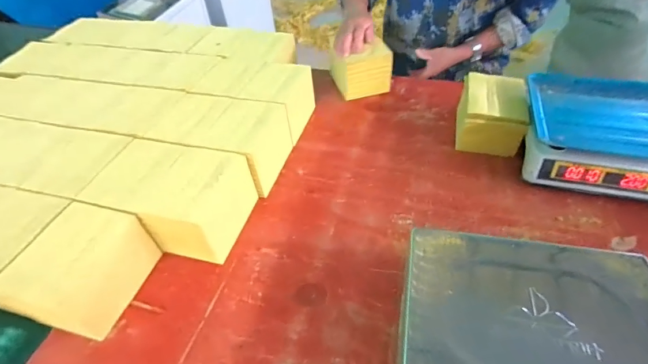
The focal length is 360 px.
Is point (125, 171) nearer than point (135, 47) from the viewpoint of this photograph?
Yes

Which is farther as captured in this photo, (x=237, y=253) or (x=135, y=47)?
(x=135, y=47)

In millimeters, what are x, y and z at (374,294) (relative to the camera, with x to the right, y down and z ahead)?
(79, 175, 564)

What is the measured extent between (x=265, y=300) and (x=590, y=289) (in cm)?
43.9

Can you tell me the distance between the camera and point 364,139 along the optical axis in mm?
819

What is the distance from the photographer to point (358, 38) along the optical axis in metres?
0.88

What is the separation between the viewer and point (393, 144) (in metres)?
0.80

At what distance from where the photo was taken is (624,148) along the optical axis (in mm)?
648

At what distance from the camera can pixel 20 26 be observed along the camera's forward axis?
1701 mm

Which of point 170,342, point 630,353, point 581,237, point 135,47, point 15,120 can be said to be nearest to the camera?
point 630,353

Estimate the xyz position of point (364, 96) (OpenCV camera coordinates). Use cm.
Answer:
(10.2, -21.5, 90.7)

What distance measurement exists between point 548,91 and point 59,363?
3.126 feet

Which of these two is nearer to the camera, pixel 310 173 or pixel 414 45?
pixel 310 173

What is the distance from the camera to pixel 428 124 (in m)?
0.83

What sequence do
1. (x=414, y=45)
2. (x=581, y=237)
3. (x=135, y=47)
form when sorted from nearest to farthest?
(x=581, y=237) → (x=135, y=47) → (x=414, y=45)

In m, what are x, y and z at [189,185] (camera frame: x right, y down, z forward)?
(-0.220, 0.006, 0.593)

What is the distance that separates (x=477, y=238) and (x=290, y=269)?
0.30m

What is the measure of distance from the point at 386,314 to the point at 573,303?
237 millimetres

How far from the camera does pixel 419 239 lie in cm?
50.4

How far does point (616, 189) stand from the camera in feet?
2.08

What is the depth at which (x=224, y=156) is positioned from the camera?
2.074 feet

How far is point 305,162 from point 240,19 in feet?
7.38

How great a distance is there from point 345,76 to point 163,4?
1.47 m
